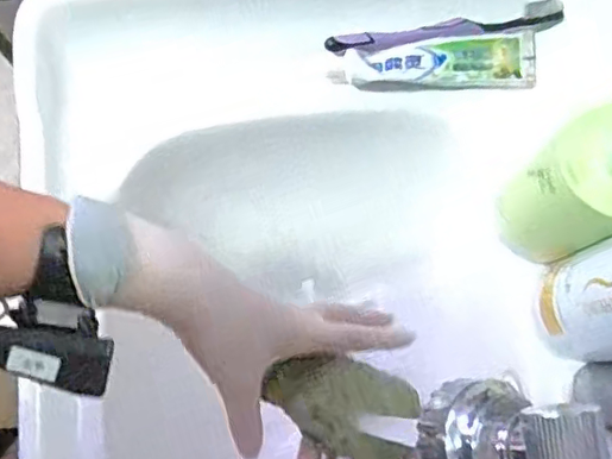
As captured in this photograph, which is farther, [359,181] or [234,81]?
[359,181]

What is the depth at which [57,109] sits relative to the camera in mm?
517

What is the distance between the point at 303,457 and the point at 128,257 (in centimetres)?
16.5

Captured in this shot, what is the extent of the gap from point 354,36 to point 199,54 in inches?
4.90

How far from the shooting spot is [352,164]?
1.905 feet

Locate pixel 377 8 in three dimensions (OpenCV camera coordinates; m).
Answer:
(0.056, -0.174, 0.529)

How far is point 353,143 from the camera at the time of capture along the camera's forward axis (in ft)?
1.862

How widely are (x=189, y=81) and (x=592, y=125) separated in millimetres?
301

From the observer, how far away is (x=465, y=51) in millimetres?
529

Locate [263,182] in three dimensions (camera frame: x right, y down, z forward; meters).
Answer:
(-0.037, -0.041, 0.581)

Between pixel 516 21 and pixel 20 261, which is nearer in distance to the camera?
pixel 20 261

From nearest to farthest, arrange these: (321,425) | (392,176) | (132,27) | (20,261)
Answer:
(20,261)
(321,425)
(132,27)
(392,176)

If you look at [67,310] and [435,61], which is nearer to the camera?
[67,310]

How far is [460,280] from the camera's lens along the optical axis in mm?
628

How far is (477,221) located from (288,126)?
194 mm

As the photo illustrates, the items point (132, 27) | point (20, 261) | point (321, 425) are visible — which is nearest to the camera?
point (20, 261)

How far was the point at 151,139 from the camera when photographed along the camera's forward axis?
52.9 cm

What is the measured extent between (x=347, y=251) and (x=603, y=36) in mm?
278

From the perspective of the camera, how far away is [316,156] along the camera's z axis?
0.573 metres

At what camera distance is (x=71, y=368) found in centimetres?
33.0

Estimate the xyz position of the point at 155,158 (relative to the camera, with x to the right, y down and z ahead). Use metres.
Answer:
(-0.121, -0.057, 0.534)

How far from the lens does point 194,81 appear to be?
52.9 centimetres

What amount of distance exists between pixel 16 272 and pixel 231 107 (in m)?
0.260
